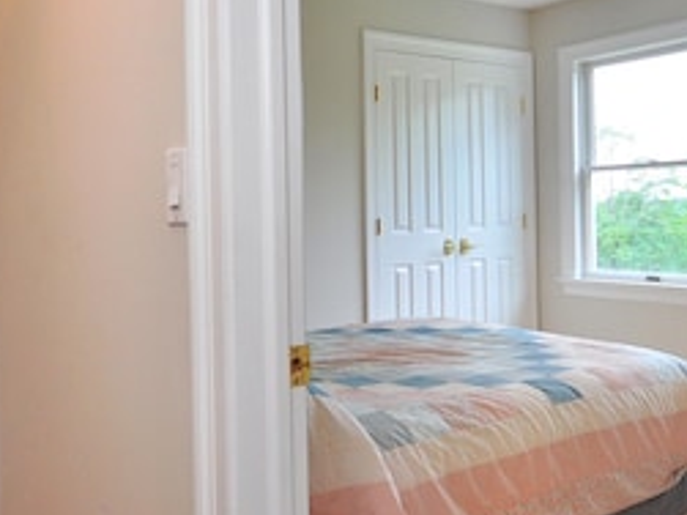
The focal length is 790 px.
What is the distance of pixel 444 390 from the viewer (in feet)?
7.30

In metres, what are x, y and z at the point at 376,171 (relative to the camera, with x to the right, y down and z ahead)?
(0.17, -0.50, 4.51)

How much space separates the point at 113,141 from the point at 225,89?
403 millimetres

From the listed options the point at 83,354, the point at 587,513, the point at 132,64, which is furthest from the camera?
the point at 587,513

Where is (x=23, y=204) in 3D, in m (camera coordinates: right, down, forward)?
(-0.79, -0.13, 1.86)

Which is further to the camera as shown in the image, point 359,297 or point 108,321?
point 359,297

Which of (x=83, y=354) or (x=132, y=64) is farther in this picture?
(x=83, y=354)

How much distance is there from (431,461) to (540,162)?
3.71 meters

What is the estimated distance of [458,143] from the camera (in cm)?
487

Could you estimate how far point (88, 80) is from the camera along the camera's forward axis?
146 centimetres

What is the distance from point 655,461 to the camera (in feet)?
7.72

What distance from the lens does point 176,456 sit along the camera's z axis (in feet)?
3.90

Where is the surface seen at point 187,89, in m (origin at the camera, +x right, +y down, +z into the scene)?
(-0.23, -0.24, 1.09)

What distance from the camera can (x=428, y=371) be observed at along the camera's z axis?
97.7 inches

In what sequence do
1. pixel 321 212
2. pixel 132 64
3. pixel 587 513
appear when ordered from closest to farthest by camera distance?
pixel 132 64 → pixel 587 513 → pixel 321 212

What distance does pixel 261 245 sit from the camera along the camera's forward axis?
3.49ft

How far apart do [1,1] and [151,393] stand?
4.37 feet

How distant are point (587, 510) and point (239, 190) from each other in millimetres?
1553

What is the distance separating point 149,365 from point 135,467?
20 cm

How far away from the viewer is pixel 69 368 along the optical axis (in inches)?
63.2

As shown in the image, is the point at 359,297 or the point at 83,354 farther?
the point at 359,297

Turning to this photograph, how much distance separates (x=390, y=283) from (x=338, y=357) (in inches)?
76.9

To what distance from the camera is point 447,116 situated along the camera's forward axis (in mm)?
4821
